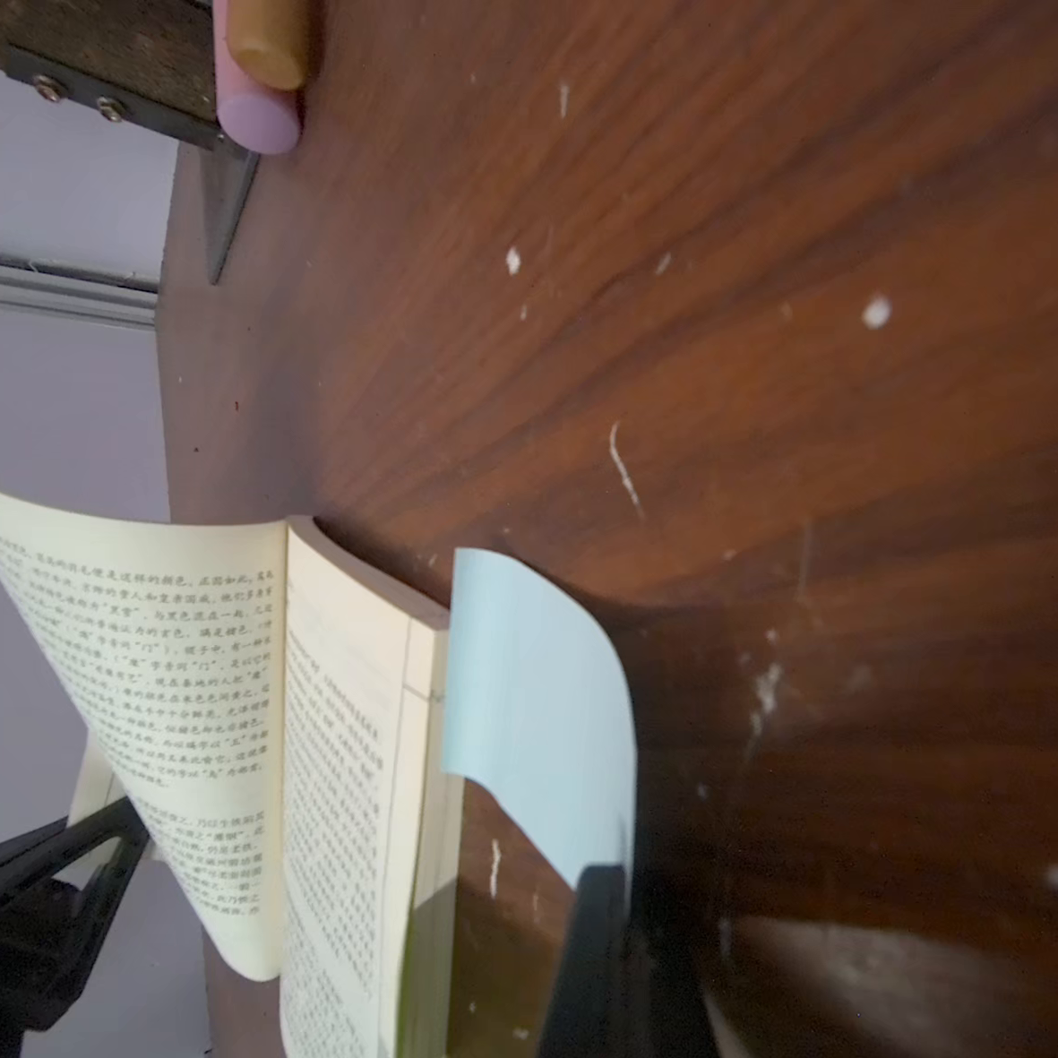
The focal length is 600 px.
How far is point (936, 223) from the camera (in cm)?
6.3
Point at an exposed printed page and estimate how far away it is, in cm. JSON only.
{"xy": [150, 606], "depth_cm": 20.7}
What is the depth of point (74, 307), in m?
0.652
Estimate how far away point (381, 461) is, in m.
0.181
